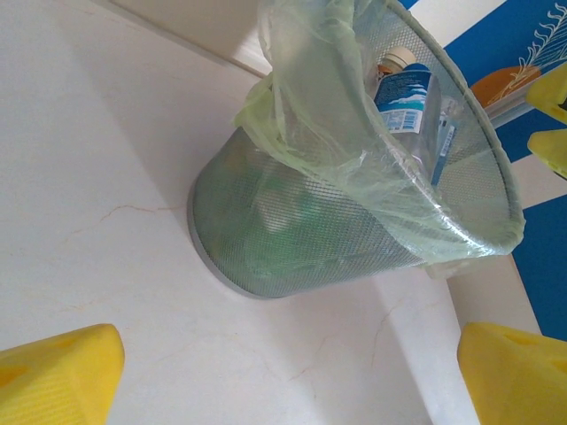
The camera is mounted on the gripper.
Input: So how far away from us is pixel x=110, y=291 in this picture? Tell me briefly.
Output: Roughly 34.1cm.
Input: Find the distance between pixel x=359, y=353 and the camera. Tell me briefly.
Output: 52.1cm, roughly.
Input: Depth to the bin at x=355, y=221, please. Tell me briefly.
Output: Roughly 26.2cm.
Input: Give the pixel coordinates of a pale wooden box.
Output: I can't answer that: there isn't a pale wooden box in the photo.
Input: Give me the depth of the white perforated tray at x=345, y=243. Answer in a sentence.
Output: This photo doesn't show any white perforated tray.
